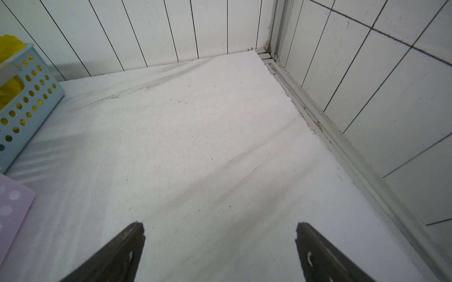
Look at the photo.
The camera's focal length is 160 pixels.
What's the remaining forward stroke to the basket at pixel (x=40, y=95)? 7.8 in
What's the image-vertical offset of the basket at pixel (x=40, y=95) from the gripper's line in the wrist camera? up: 1.4 in
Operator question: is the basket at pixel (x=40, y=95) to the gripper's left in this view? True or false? true
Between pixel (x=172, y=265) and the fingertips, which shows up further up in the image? the fingertips
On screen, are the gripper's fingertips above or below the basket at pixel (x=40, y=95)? below
